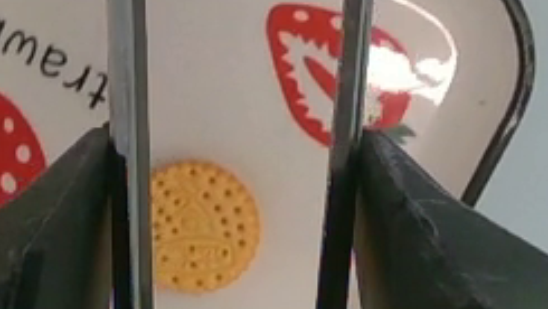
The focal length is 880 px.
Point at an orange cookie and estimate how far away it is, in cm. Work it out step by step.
Location: (204, 207)
Edge pixels: (206, 162), (206, 289)
Span in pixels = 289 - 162 = 127 px
Physical span ≈ 4.6 cm
Distance from the camera = focal length * physical span / span in pixels = 880 * 4.6 / 127 = 31.9 cm
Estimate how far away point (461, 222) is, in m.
0.100
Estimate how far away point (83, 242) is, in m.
0.115
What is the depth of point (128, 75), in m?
0.319
